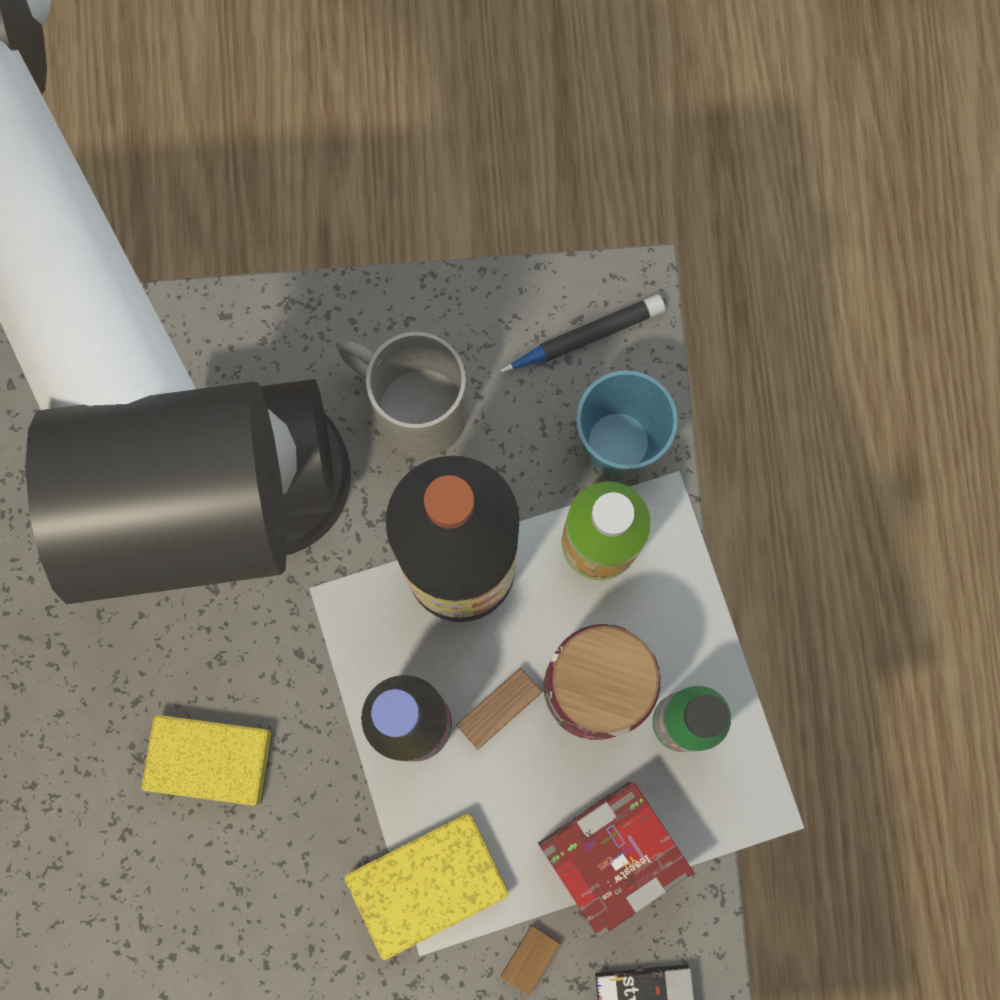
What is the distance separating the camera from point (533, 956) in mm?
1133

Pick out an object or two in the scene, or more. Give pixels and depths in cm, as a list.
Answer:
- bottle (605, 530): 106.2 cm
- box (615, 858): 109.4 cm

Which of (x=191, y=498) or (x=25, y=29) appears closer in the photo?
(x=191, y=498)

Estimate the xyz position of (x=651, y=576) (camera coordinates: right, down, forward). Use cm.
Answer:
(12.3, 6.2, 119.8)

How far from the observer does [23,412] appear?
48.17 inches

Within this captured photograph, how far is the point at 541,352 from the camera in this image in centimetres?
121.9

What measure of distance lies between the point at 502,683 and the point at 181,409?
0.497m

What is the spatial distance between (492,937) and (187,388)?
56.8 cm

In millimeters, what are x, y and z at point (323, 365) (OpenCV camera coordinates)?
(-147, -112, 1231)

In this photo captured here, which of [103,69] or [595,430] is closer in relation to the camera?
[595,430]

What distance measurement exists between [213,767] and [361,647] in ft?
0.486

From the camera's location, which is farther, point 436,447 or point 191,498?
point 436,447

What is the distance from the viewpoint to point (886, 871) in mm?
1756

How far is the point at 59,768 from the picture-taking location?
3.845 feet

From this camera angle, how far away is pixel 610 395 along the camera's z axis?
1.180 meters

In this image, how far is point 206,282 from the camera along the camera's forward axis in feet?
4.081

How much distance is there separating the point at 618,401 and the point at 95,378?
0.532 meters

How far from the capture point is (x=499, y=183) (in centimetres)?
190.8
